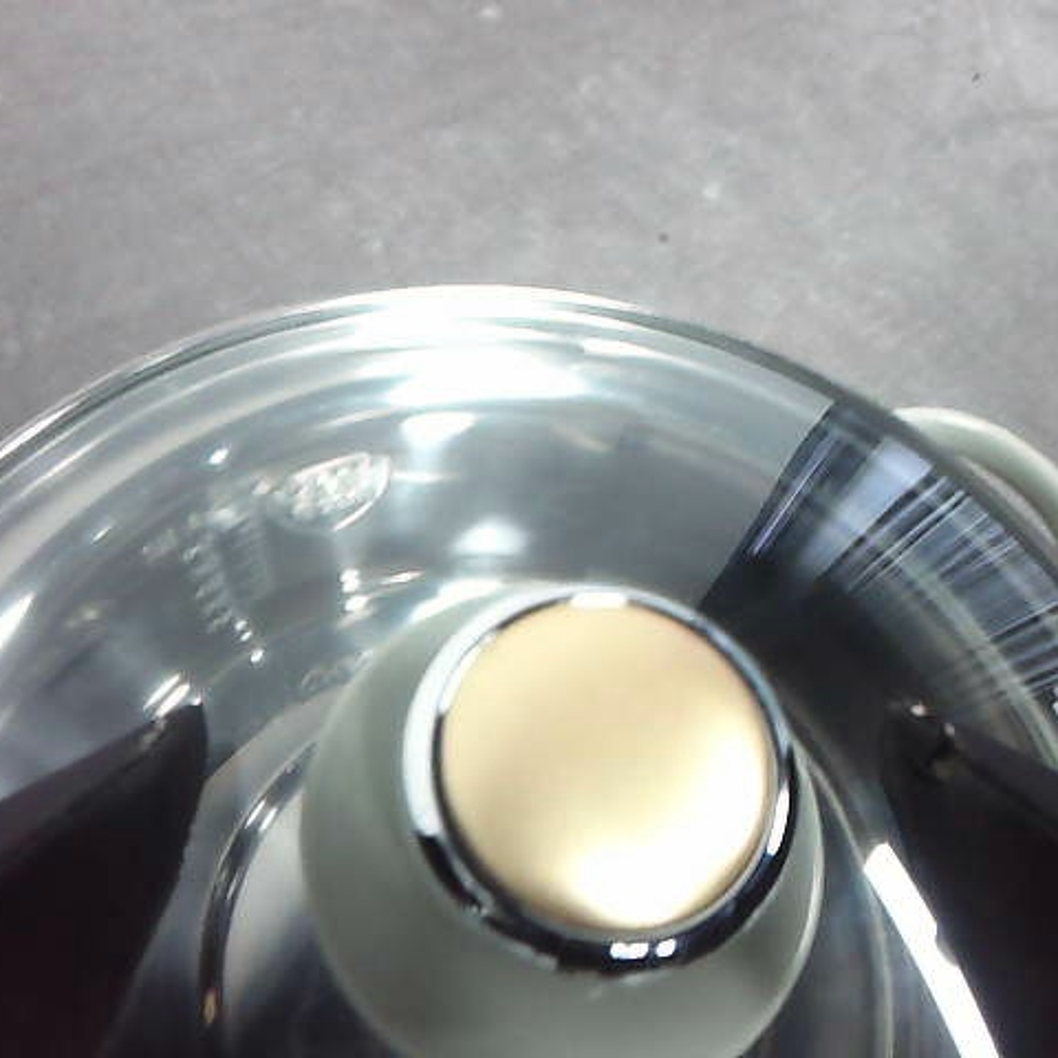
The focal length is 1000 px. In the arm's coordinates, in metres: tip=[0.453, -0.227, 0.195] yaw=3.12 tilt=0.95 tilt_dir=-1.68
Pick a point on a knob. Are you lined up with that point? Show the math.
Knob: at (607, 772)
Spot straight below the gripper: (546, 732)
Gap right in the picture ≈ 0.005 m
Gap up in the picture ≈ -0.010 m
Picture right, in the arm's axes = (cos(yaw), sin(yaw)) = (cos(3.12), sin(3.12)) = (-1.000, 0.022)
Picture up, in the arm's axes = (-sin(yaw), cos(yaw)) = (-0.022, -1.000)
Move = gap right × picture right + gap up × picture up = 0.005 × (-1.000, 0.022) + (-0.010) × (-0.022, -1.000) = (-0.005, 0.010) m
New position = tip + move = (0.453, -0.227) + (-0.005, 0.010) = (0.448, -0.217) m
Length of the move = √((-0.005)² + 0.010²) = 0.011 m
Lined up (within 0.02 m)? 0.011 < 0.02, so yes
